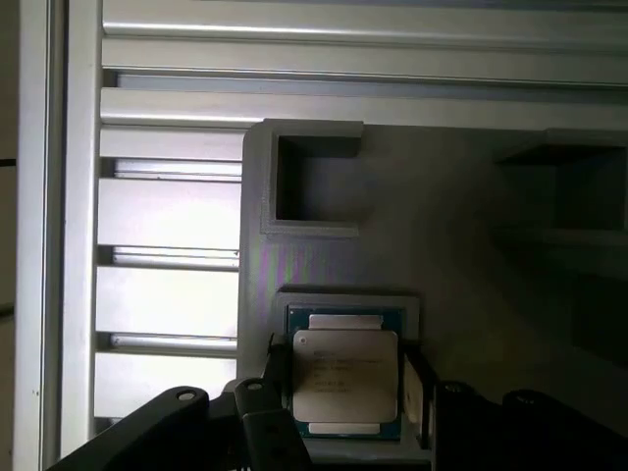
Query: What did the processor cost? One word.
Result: Unknown
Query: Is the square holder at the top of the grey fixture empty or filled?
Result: It's empty
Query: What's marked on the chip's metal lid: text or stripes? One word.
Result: Text
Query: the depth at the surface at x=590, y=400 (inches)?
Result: Around 6.6 in.
